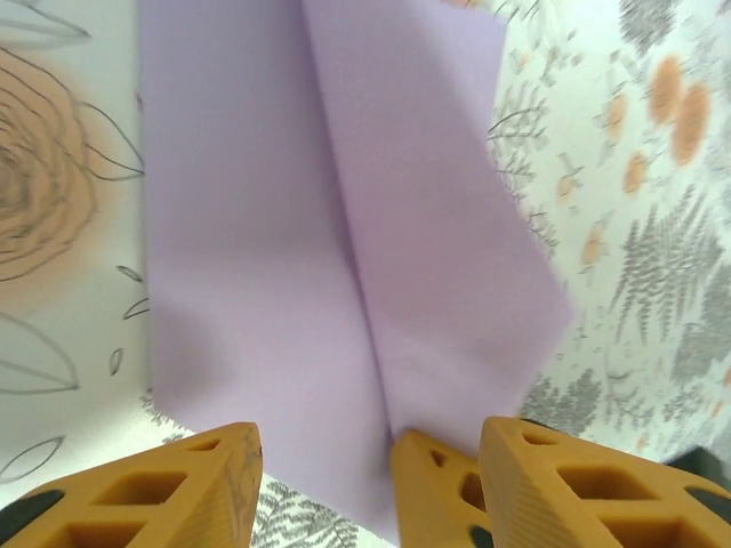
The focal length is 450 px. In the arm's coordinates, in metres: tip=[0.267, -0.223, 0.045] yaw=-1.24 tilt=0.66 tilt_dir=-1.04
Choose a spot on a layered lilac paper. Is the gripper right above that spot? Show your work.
Layered lilac paper: pixel (354, 290)
Where the gripper would land: (287, 371)
Gap right in the image: about 0.023 m
Gap up in the image: about 0.018 m
Image right, in the arm's axes = (cos(yaw), sin(yaw)) = (cos(-1.24), sin(-1.24)) = (0.325, -0.946)
Image up, in the arm's axes = (-sin(yaw), cos(yaw)) = (0.946, 0.325)
Move = gap right * image right + gap up * image up = 0.023 * (0.325, -0.946) + 0.018 * (0.946, 0.325) = (0.025, -0.016) m
Goal = tip + move = (0.267, -0.223) + (0.025, -0.016) = (0.292, -0.239) m
Length of the move = sqrt(0.025^2 + (-0.016)^2) = 0.030 m
Lined up (within 0.02 m)? 0.030 >= 0.02, so no
